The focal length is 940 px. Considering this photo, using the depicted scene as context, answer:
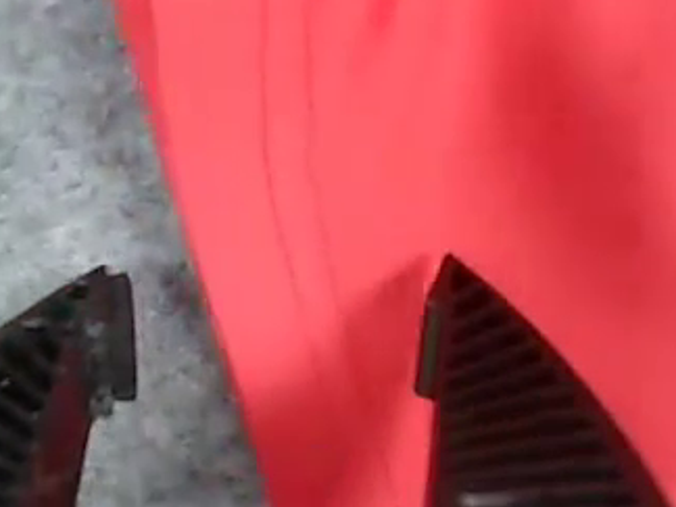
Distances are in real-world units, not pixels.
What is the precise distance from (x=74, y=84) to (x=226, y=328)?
0.128ft

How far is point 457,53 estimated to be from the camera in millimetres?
121

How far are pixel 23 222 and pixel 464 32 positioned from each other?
2.43 inches

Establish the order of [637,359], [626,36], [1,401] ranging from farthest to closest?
[637,359], [626,36], [1,401]

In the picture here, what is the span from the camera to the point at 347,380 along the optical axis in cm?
13.8

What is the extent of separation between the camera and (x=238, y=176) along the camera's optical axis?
0.391 feet

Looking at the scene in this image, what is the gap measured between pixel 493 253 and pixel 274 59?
0.043 m

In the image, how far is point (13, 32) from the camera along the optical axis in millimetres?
108

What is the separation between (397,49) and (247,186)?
2.5 cm

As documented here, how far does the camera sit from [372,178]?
12.6 cm

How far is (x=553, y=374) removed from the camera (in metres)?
0.103

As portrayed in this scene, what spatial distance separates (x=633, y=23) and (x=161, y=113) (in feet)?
0.192

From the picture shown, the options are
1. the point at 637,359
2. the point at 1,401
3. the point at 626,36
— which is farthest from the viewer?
the point at 637,359

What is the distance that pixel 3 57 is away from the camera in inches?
4.29

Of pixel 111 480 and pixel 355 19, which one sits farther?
pixel 111 480

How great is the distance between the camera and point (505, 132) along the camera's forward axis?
0.419 feet

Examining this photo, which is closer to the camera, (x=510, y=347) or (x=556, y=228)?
(x=510, y=347)

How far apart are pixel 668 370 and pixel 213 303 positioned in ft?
0.215

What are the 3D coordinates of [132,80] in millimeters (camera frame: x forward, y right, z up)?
(114, -25, 21)

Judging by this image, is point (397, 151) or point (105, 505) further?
point (105, 505)

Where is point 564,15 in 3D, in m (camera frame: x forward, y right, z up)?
(0.120, 0.028, 0.029)

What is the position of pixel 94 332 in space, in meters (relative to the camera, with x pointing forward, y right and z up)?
(0.115, -0.030, -0.010)

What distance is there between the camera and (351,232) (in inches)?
5.07
